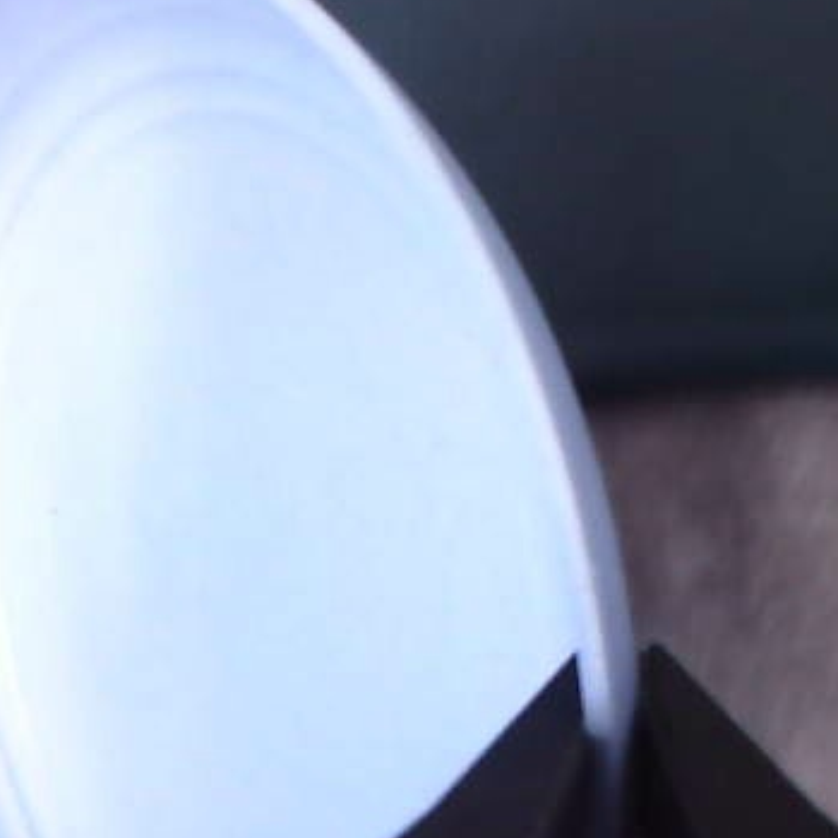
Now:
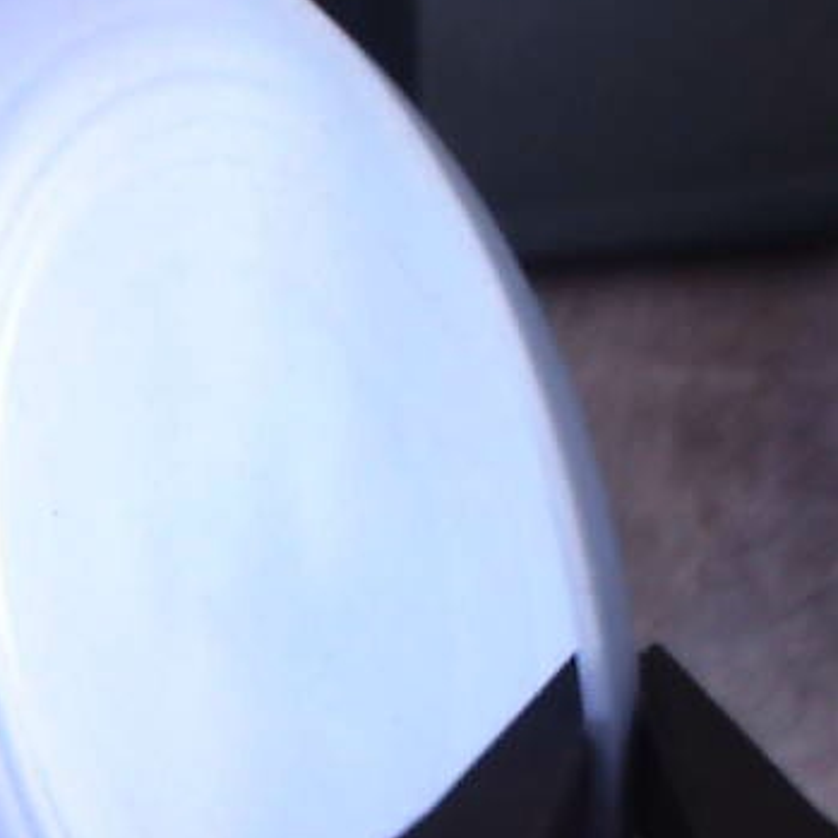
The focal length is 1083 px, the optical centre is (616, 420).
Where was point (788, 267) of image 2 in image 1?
[633, 412]
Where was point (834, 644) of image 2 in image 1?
hidden
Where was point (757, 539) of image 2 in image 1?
hidden
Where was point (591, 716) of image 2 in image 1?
on the gripper
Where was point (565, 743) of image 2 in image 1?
on the gripper
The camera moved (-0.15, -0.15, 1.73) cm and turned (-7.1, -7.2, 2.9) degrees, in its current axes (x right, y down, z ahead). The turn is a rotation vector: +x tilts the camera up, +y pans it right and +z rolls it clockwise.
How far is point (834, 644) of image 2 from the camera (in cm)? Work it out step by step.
Match in image 1: hidden, so can't triangulate
Depth by eye ≈ 20.1 cm
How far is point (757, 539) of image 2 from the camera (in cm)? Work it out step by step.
Match in image 1: hidden, so can't triangulate
Depth by eye ≈ 21.3 cm
